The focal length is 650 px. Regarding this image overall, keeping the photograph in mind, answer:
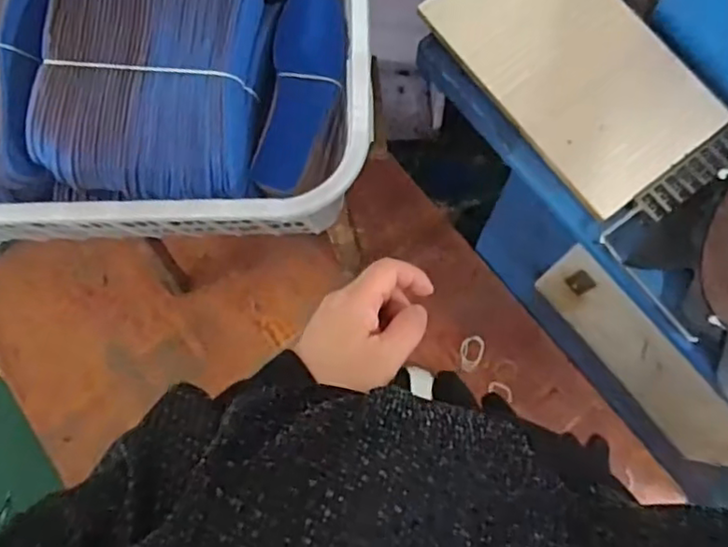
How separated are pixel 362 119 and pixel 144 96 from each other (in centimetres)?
21.8

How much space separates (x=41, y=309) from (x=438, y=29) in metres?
1.066

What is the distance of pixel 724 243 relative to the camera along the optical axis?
2.034 ft

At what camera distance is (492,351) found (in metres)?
1.260

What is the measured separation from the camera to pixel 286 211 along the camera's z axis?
0.613 meters

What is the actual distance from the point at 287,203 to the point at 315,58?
0.721ft

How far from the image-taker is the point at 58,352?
52.82 inches

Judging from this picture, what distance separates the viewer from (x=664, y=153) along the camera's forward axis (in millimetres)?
647

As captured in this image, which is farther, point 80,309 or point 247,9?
point 80,309

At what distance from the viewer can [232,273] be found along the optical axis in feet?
4.340

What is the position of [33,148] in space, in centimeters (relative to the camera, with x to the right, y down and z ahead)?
(-31.6, -12.2, 60.8)

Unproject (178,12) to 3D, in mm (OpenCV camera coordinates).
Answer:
(-197, -277, 651)

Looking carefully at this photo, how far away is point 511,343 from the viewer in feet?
4.101

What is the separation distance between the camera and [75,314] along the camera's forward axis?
134.2 centimetres

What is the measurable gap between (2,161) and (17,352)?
870 mm

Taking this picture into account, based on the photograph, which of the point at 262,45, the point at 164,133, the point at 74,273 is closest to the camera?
the point at 164,133

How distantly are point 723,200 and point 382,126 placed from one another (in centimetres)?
87.8

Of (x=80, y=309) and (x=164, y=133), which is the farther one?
(x=80, y=309)

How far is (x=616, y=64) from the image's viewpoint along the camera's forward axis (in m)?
0.657

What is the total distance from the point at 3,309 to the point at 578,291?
116.8cm

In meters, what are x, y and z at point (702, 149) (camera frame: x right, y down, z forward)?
(0.346, -0.129, 0.644)

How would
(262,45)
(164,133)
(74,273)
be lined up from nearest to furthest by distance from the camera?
(164,133) < (262,45) < (74,273)
